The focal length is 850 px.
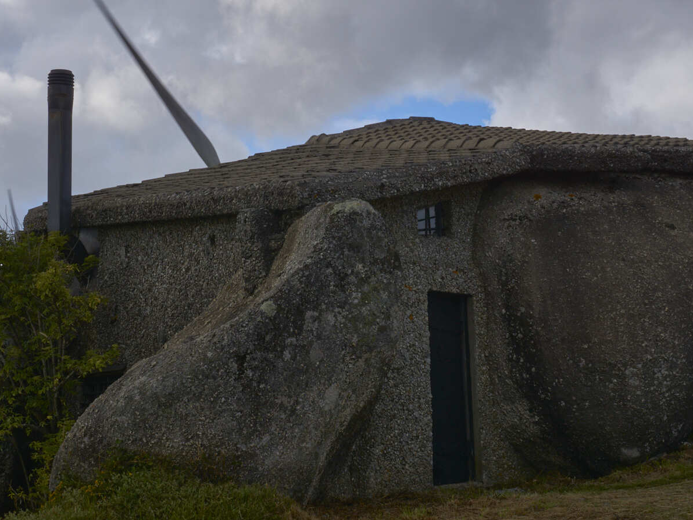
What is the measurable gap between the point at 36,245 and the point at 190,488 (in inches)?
202

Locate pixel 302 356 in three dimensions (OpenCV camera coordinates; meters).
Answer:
(-0.34, 0.72, 6.43)

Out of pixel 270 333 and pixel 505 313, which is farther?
pixel 505 313

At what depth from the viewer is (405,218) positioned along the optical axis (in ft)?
29.0

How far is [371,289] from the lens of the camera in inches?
271

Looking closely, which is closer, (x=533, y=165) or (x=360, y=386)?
(x=360, y=386)

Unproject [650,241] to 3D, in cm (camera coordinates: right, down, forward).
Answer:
(342, -21, 959)

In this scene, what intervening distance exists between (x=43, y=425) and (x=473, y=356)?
4689 millimetres

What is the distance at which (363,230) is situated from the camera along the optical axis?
6.99 meters

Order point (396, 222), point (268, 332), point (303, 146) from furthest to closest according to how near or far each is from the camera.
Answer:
point (303, 146) > point (396, 222) > point (268, 332)

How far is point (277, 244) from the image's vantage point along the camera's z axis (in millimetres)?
7821

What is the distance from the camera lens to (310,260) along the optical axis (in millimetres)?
6662

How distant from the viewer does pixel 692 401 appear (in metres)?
9.21

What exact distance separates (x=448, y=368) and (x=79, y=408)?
14.9 feet

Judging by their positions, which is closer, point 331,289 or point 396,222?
point 331,289

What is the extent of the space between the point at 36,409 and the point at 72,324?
1.03 m

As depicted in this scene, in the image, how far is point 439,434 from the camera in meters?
9.10

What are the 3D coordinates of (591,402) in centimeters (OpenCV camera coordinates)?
(257, 149, 893)

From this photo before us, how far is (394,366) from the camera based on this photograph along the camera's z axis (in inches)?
329

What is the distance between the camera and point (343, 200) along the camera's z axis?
7.70 metres

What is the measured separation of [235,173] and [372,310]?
439 cm

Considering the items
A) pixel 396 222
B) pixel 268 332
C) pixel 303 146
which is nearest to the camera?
pixel 268 332

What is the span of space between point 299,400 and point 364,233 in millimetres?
1490
